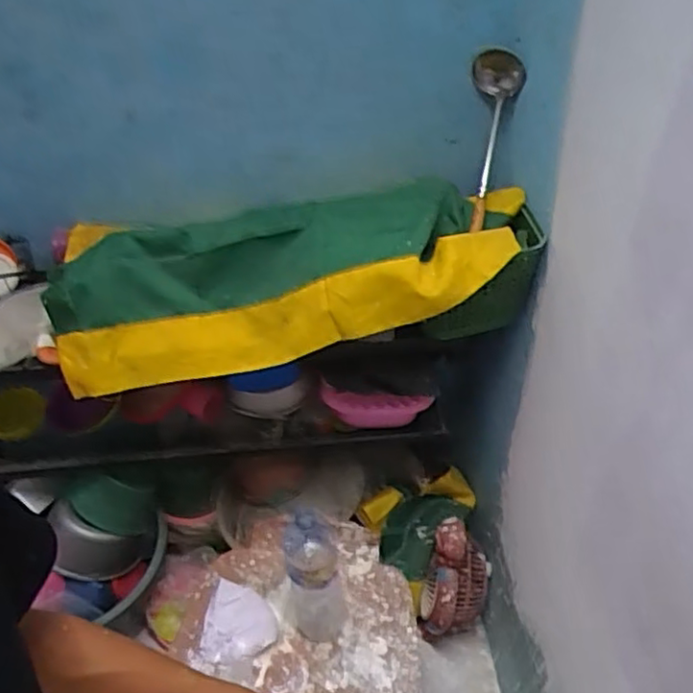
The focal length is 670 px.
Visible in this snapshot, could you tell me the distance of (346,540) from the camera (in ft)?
4.178

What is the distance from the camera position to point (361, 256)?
106.0cm

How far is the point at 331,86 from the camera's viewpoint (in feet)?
3.954

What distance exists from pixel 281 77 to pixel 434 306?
20.56 inches

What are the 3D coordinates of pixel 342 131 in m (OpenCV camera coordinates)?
(-0.008, -0.403, 1.251)

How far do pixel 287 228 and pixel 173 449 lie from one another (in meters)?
0.540

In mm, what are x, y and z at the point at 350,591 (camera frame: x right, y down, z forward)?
(8, 455, 1235)

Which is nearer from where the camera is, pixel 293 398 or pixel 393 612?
pixel 393 612

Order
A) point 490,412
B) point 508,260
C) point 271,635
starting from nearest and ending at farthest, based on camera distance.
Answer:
point 508,260 → point 271,635 → point 490,412

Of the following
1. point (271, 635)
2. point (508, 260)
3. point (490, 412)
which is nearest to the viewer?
point (508, 260)

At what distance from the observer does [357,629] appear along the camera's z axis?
117.0cm

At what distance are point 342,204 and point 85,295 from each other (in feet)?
1.457

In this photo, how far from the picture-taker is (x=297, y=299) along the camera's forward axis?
1.065 metres

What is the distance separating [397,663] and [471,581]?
34.0 cm

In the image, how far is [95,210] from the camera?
1217mm

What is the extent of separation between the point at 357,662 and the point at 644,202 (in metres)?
0.846

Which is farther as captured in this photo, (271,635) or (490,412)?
(490,412)

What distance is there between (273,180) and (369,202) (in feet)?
1.084

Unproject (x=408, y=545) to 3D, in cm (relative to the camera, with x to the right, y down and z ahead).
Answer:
(13.9, 44.8, 149.7)

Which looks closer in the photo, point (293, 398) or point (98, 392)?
point (98, 392)

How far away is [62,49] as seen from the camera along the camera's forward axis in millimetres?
1052

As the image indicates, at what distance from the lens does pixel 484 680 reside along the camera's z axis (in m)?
1.454

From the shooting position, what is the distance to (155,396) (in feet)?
4.393
